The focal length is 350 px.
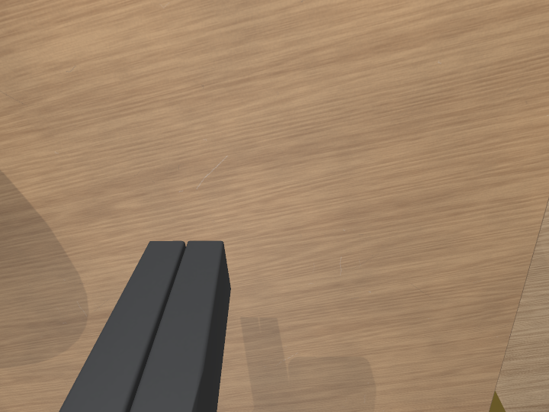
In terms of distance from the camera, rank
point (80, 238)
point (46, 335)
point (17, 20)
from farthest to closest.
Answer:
point (46, 335) > point (80, 238) > point (17, 20)

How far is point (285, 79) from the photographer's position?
5.19 inches

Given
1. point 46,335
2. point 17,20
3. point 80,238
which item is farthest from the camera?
point 46,335

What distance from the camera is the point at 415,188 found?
16.1cm

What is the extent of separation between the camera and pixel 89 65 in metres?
0.129

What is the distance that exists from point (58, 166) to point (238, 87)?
89mm

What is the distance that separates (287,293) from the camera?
8.09 inches

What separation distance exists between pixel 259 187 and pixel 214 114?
39 mm

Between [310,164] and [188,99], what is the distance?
5.7 cm

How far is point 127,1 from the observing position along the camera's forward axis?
0.382 feet

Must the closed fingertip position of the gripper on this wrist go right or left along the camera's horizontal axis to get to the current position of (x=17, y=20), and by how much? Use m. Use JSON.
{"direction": "left", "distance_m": 0.066}

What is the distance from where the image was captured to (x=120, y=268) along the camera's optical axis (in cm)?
19.3

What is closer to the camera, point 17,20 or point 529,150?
point 17,20

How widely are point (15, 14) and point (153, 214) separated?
0.299 ft

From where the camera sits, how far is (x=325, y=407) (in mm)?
292

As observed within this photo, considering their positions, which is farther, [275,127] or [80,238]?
[80,238]

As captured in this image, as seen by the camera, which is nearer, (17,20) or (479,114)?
(17,20)

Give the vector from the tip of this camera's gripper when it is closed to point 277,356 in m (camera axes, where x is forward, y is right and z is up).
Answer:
(0.153, 0.024, -0.090)

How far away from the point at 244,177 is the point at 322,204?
0.040 meters

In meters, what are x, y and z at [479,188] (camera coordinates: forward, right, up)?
(0.162, 0.095, 0.008)

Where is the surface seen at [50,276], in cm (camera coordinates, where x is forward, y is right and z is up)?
(19.6, -12.6, -4.0)

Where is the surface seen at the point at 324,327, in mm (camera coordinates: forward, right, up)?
(226, 32, -79)

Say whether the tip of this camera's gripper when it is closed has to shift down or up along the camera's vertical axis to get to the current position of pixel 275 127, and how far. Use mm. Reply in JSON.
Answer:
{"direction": "up", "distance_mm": 49}

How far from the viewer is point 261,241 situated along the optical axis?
0.593 ft

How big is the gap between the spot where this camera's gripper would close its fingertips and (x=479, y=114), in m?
0.126

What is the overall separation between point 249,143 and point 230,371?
0.608 feet

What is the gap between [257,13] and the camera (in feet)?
0.389
